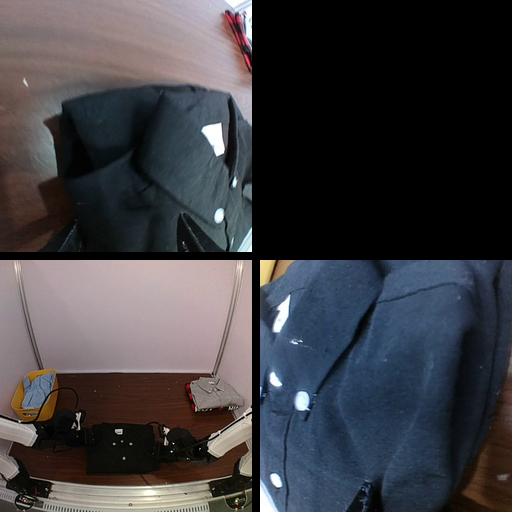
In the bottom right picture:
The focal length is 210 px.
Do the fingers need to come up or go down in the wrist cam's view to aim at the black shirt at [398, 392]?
up
